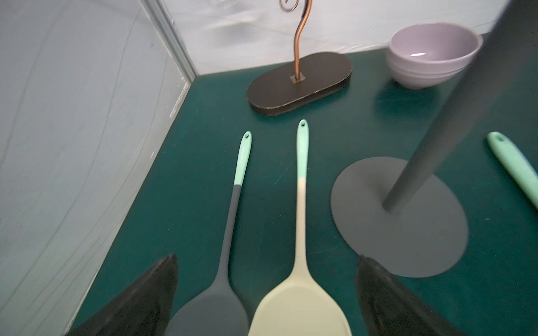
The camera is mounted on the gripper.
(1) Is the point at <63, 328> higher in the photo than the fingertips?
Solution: No.
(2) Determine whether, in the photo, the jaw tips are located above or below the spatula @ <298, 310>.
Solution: The jaw tips appear above the spatula @ <298, 310> in the photo.
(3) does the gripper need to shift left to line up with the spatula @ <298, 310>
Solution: no
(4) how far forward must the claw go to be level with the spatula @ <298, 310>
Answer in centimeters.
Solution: It's 4.0 centimeters.
